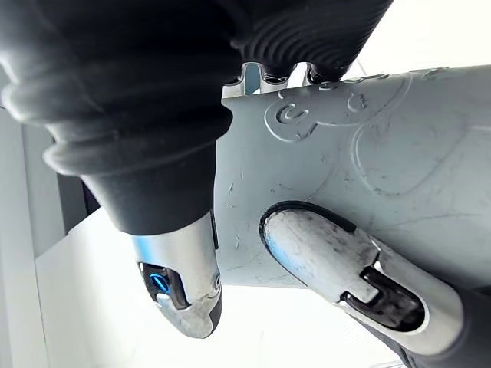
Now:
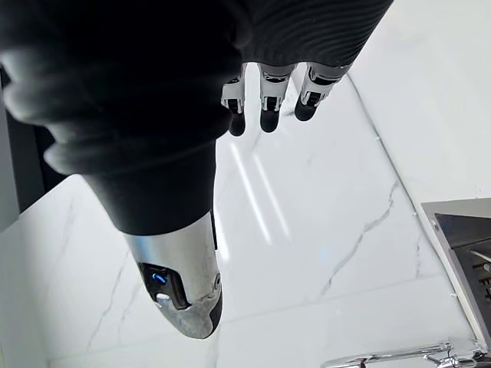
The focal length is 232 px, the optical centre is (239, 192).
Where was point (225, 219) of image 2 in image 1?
hidden
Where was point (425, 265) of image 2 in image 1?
hidden
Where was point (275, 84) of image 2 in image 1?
on the gripper
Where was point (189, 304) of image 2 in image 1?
on the gripper
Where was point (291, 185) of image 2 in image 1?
hidden
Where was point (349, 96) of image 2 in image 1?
hidden
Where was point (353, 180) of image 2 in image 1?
hidden
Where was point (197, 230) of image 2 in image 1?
on the gripper
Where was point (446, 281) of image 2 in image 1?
hidden
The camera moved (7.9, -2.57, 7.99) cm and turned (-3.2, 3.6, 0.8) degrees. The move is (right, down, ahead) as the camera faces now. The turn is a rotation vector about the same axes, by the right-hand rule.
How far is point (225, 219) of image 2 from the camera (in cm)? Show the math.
In image 1: hidden, so can't triangulate
Estimated depth: about 78.2 cm
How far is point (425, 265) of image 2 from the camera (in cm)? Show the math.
In image 1: hidden, so can't triangulate
Estimated depth: about 52.8 cm
